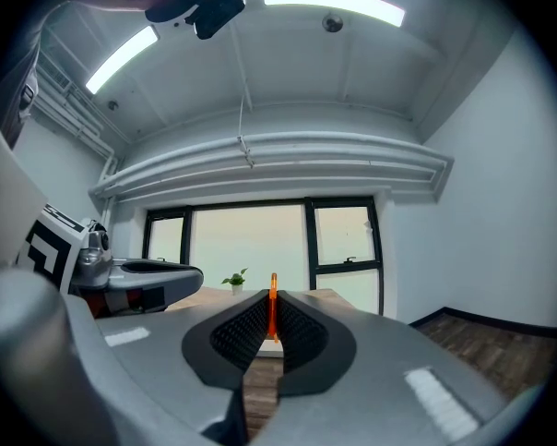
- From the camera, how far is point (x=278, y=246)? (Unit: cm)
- I'd estimate 164.5 centimetres.
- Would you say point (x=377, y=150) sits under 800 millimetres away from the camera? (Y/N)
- N
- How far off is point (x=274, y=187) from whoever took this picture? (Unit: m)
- Approximately 1.475 metres.
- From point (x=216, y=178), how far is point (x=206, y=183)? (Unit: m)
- Looks like 0.143 metres.
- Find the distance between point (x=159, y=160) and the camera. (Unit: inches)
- Around 42.2 inches.
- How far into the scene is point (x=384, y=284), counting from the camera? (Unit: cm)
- It's about 134.4 centimetres away.
